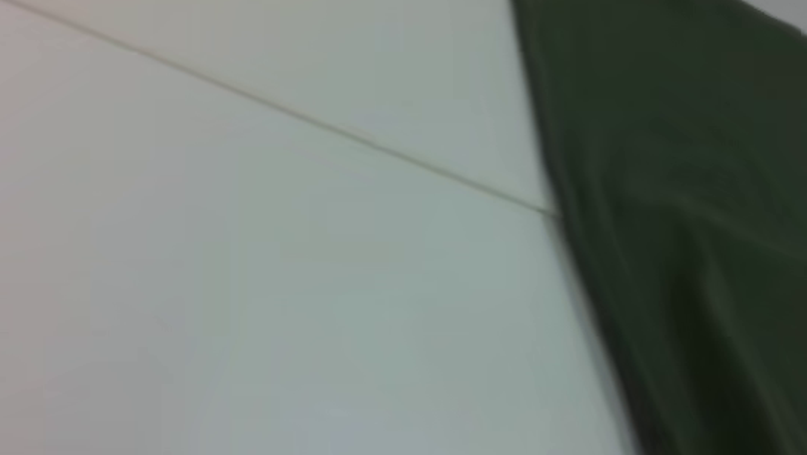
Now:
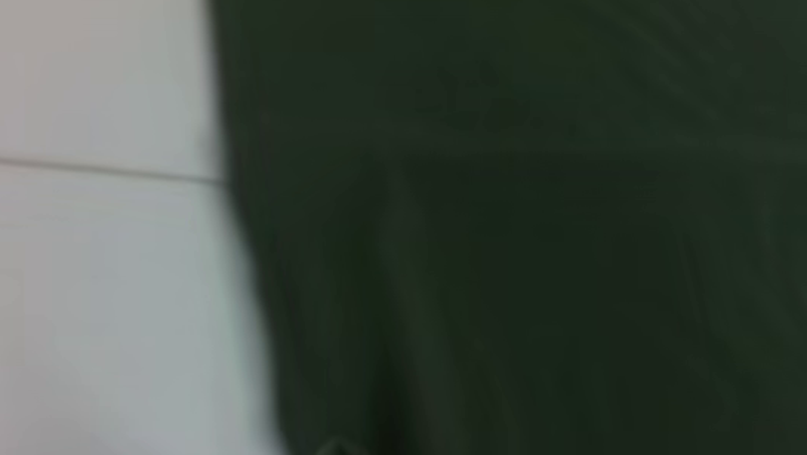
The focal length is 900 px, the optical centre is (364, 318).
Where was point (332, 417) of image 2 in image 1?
[668, 448]
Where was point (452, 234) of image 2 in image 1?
[759, 317]
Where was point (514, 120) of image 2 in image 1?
[803, 236]
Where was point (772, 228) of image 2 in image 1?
out of view
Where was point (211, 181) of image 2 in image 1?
[543, 211]
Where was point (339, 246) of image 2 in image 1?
[662, 297]
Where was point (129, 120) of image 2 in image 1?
[476, 140]
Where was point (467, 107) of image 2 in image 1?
[761, 213]
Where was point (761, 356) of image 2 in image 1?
out of view
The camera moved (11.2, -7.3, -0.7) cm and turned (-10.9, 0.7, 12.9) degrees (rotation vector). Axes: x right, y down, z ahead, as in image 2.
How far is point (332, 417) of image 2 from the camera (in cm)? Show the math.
Same point in image 1: (668, 448)
Lens distortion: small
Corrected for the turn = (668, 448) rotated by (10.9, -0.7, -12.9) degrees = (657, 208)
Parallax in x = 657 - 332 = 325 px
Pixels from centre = 657 - 364 = 293 px
Depth = (focal length × move right - pixels from centre × move ahead) / parallax = (900 × 11.2 - 293 × (-0.7)) / 325 = (10080 - (-205.1)) / 325 = 10285.1 / 325 = 31.6 cm
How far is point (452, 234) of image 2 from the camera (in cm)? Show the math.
Same point in image 1: (759, 317)
Lens distortion: small
Corrected for the turn = (759, 317) rotated by (10.9, -0.7, -12.9) degrees = (727, 56)
Parallax in x = 727 - 452 = 275 px
Pixels from centre = 727 - 364 = 363 px
Depth = (focal length × move right - pixels from centre × move ahead) / parallax = (900 × 11.2 - 363 × (-0.7)) / 275 = (10080 - (-254.1)) / 275 = 10334.1 / 275 = 37.6 cm
